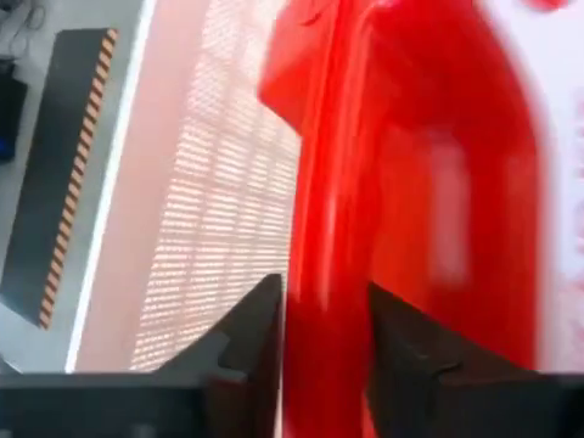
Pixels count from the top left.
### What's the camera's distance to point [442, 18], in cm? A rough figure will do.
11 centimetres

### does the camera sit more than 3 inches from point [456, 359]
No

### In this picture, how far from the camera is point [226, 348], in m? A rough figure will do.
0.06 metres

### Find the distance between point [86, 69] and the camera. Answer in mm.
1904 millimetres

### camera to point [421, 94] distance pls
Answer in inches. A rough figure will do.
5 inches

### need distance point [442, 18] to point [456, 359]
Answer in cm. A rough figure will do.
9 centimetres

